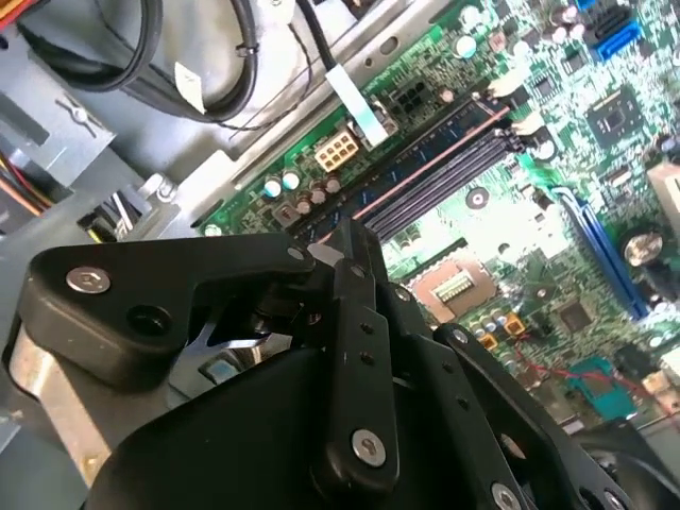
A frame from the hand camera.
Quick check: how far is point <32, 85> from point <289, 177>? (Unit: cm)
roughly 10.2 cm

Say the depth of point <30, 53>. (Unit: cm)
roughly 14.2 cm

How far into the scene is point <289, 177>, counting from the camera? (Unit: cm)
roughly 19.9 cm

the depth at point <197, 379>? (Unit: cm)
roughly 28.3 cm

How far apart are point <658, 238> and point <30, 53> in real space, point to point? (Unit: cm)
roughly 29.4 cm

